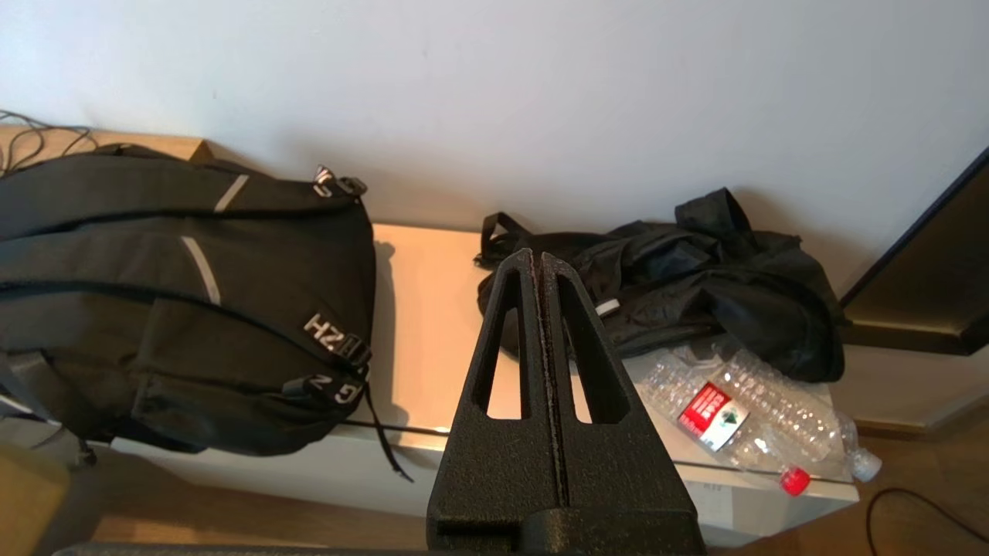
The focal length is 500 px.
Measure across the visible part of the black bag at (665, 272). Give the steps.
True size ≈ 48.2 cm
Edge pixels: (481, 248), (834, 294)
Size in the image = √((834 - 481)² + (294 - 248)²) = 356 px
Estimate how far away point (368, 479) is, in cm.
82.7
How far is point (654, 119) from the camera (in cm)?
61.7
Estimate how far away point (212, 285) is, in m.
0.484
